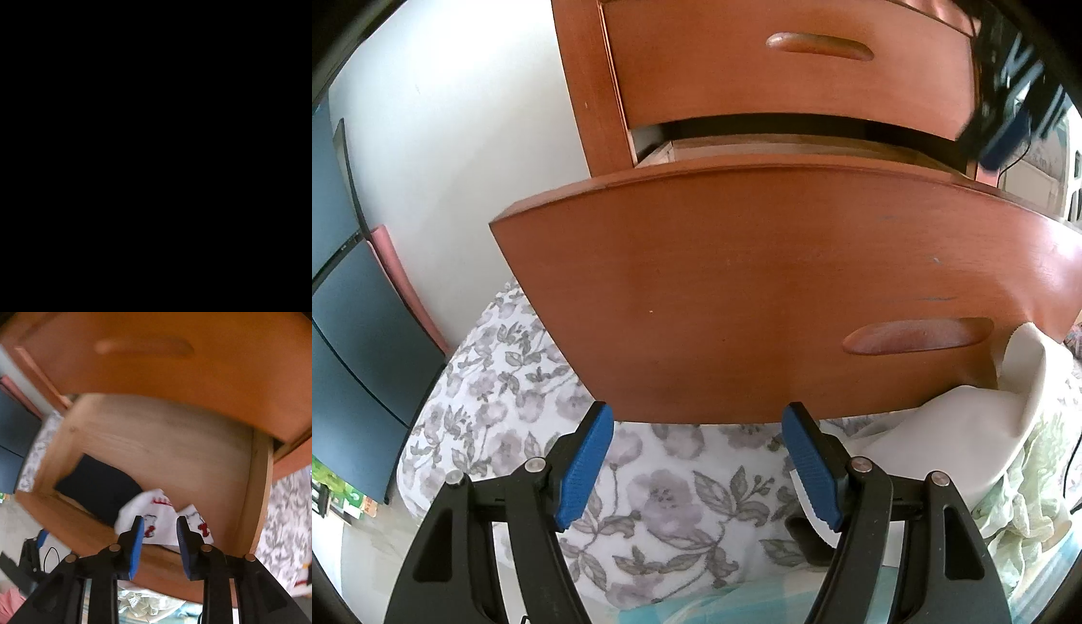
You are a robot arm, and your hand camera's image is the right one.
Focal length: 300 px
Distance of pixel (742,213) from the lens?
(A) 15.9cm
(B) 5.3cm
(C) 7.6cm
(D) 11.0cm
C

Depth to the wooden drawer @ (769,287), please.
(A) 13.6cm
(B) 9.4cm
B

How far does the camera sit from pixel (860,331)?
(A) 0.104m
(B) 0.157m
A

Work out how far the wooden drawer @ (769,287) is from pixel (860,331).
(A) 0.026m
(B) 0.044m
B

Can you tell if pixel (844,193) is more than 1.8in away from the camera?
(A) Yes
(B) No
A

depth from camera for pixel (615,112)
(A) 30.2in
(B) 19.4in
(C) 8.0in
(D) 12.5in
C

